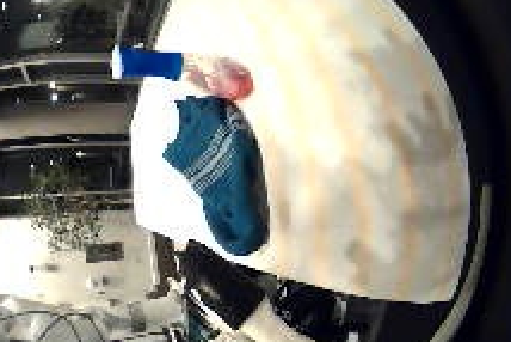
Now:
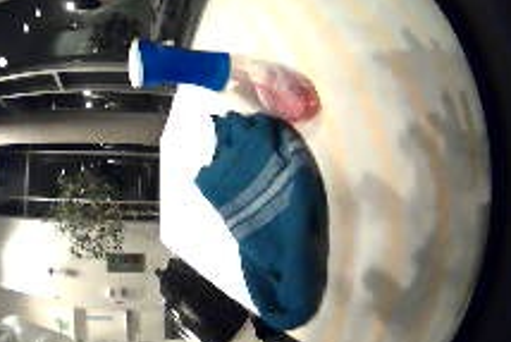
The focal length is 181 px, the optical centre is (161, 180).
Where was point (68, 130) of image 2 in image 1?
[36, 123]
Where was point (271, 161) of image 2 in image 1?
[218, 131]
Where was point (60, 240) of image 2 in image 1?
[38, 236]
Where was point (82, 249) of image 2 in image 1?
[60, 242]
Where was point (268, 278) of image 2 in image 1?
[223, 217]
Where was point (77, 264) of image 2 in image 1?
[57, 258]
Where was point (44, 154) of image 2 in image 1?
[13, 150]
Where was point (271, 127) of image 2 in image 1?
[218, 106]
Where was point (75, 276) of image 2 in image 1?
[55, 271]
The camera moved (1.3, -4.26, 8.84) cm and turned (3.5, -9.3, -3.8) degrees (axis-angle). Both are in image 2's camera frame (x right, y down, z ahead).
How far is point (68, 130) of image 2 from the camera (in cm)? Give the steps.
Match in image 1: (36, 123)
Lens distortion: too large to triangulate
Depth by eye: about 273.9 cm
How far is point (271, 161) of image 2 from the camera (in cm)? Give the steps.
Match in image 1: (218, 131)
Lens distortion: too large to triangulate
Depth by eye: about 25.3 cm
